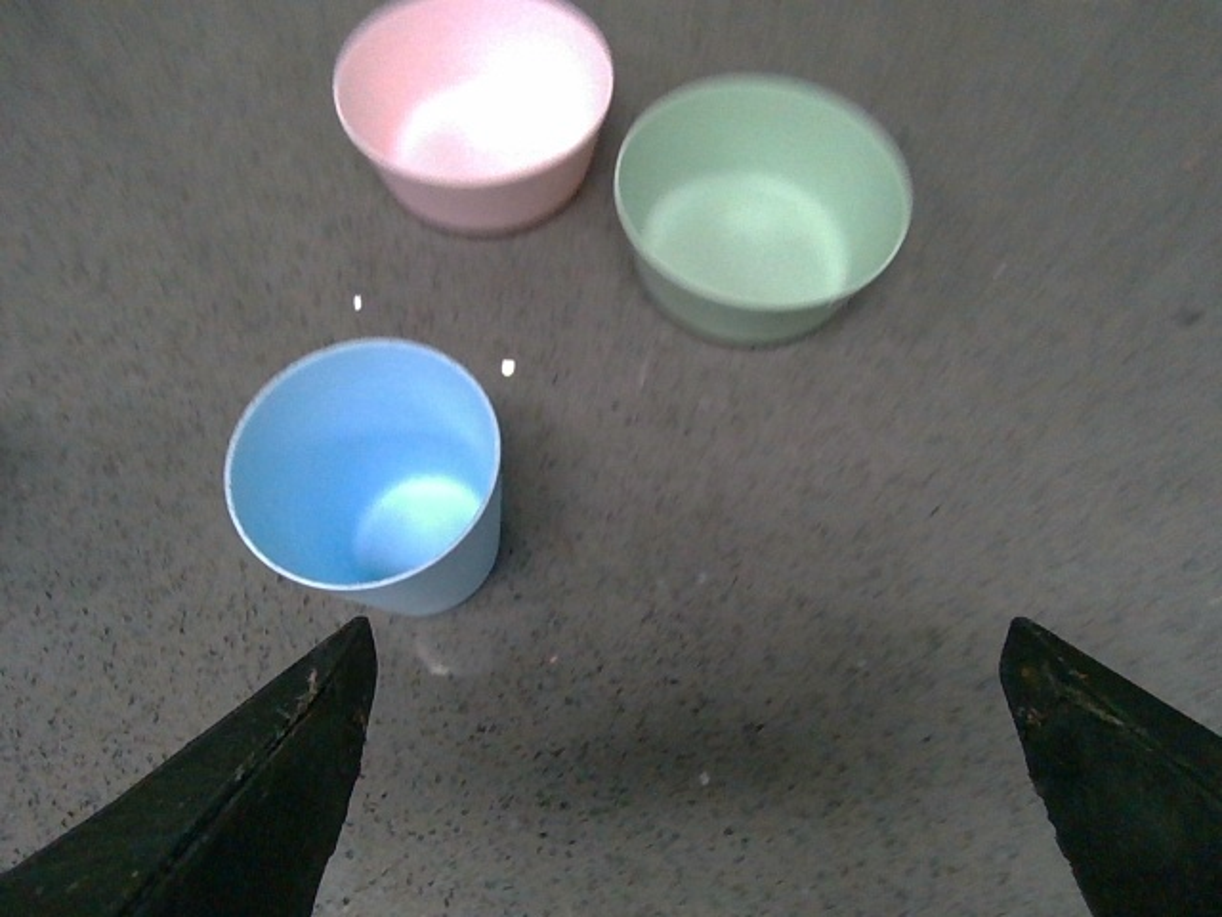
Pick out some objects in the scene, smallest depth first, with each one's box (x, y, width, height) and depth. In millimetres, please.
1. blue plastic cup: [225, 338, 277, 277]; 271 mm
2. green bowl: [615, 75, 298, 271]; 355 mm
3. pink bowl: [334, 0, 279, 233]; 375 mm

